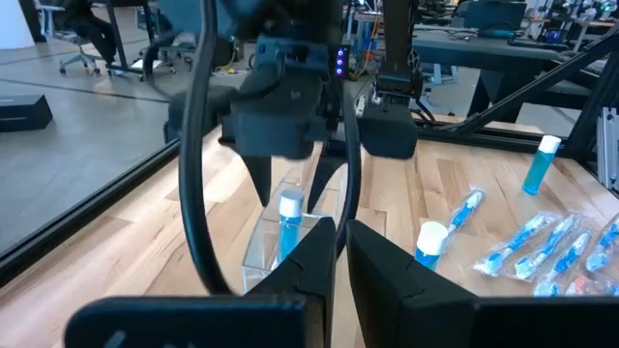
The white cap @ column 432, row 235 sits 0.261 m from the camera.
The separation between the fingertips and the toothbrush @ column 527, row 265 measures 0.321 m.
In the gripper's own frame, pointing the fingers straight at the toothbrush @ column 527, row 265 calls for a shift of 0.219 m to the right and 0.147 m down.
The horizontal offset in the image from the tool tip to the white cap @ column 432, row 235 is 0.090 m to the right.
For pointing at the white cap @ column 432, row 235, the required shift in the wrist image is down.
